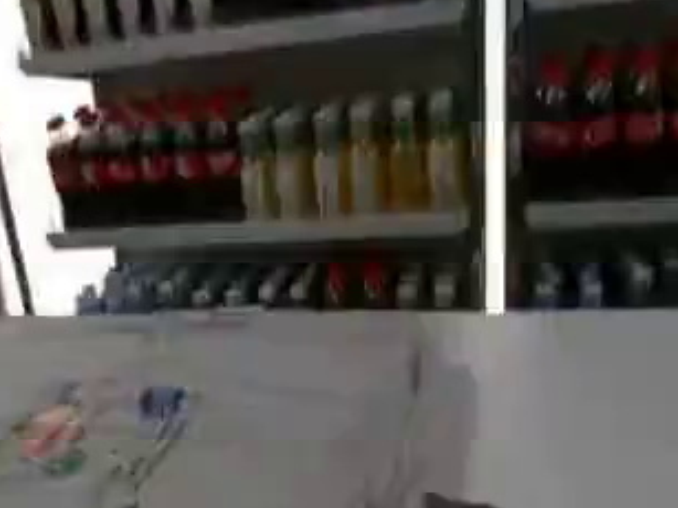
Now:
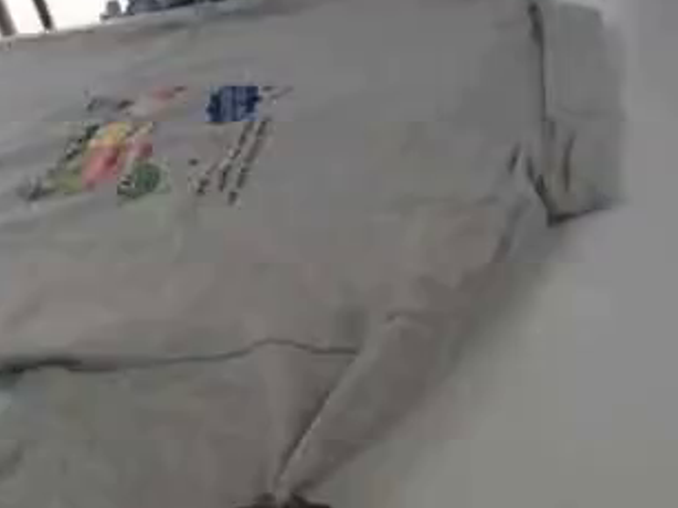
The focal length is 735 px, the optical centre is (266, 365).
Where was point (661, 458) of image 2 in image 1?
out of view
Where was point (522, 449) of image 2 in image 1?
out of view
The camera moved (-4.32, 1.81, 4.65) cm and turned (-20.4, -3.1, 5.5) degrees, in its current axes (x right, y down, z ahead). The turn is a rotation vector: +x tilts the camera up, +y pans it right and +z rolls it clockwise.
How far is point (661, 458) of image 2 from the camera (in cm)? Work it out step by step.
In image 1: out of view, so can't triangulate
Depth by eye ≈ 21.5 cm
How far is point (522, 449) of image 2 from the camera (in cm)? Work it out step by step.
In image 1: out of view, so can't triangulate
Depth by eye ≈ 23.0 cm
